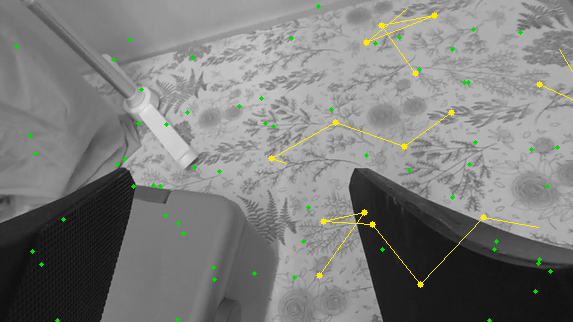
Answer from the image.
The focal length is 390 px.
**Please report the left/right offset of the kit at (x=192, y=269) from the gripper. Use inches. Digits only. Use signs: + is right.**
-1.6

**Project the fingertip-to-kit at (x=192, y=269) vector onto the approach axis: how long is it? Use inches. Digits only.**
1.4

